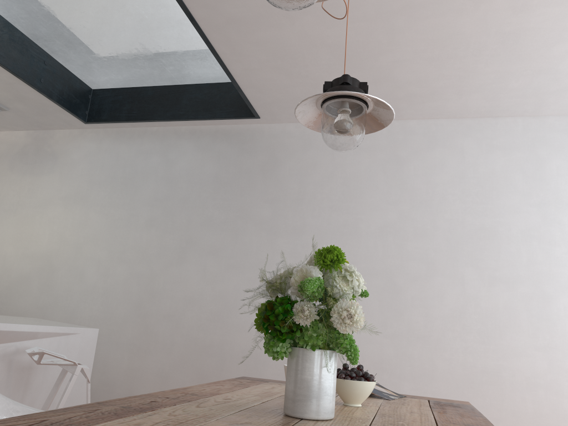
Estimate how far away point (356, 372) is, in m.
1.526
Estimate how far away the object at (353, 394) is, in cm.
156.1
